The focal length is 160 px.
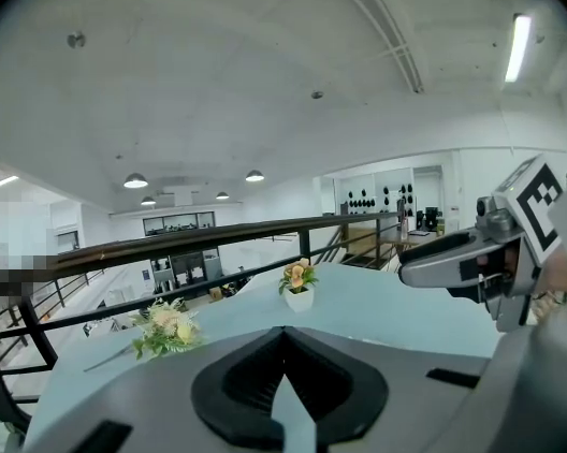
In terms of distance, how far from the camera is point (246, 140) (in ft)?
13.335

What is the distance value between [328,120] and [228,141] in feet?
8.281

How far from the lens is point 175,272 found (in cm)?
570.0

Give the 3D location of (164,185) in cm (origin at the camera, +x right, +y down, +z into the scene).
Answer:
(-401.4, -150.1, 476.2)

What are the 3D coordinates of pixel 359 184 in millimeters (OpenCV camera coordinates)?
(2444, -1410, 4982)

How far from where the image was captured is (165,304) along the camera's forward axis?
32.8 cm

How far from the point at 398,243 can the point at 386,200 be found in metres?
3.579

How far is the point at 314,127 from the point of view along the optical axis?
3.748 metres

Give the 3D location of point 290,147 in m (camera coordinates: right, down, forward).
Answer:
(0.199, -2.219, 4.367)

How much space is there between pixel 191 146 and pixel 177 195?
208.6cm

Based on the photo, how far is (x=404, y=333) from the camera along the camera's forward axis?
0.891 ft

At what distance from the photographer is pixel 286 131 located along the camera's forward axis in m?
3.973

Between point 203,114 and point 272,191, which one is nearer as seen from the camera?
point 203,114

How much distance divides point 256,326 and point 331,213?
4.909m

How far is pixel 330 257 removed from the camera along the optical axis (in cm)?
348.3

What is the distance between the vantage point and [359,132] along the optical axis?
3.096 meters

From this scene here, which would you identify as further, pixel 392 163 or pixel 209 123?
pixel 392 163

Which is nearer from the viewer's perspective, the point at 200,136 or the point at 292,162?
the point at 200,136

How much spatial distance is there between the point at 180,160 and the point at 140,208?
239.8 cm

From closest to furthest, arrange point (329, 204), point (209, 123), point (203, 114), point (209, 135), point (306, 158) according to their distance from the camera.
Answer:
point (203, 114) < point (209, 123) < point (209, 135) < point (306, 158) < point (329, 204)

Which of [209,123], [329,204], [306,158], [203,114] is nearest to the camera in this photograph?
[203,114]

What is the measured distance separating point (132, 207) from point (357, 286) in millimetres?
6720

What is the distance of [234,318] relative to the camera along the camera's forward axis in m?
0.404
